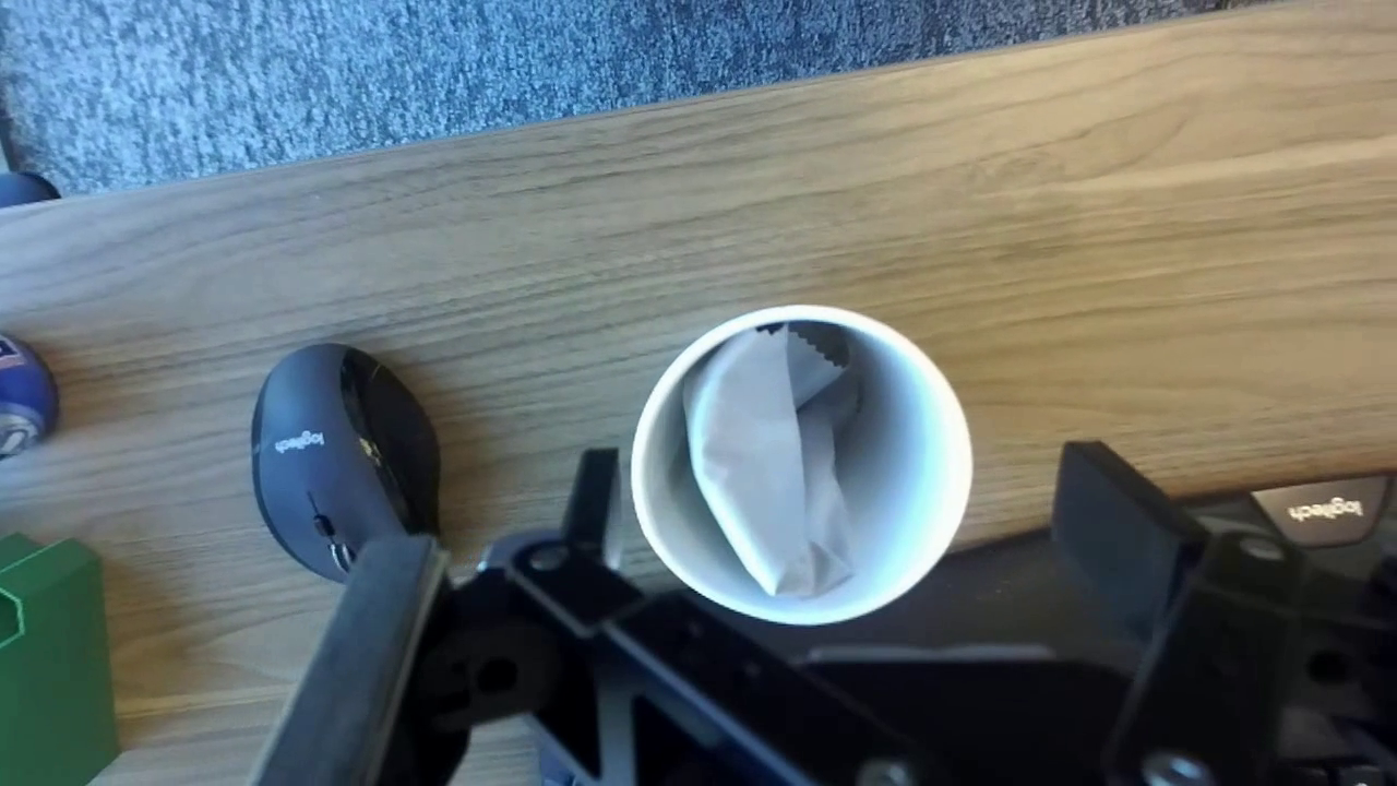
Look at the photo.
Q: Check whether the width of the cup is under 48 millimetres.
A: No
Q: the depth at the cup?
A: 235 millimetres
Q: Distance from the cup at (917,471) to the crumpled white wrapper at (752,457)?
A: 50 millimetres
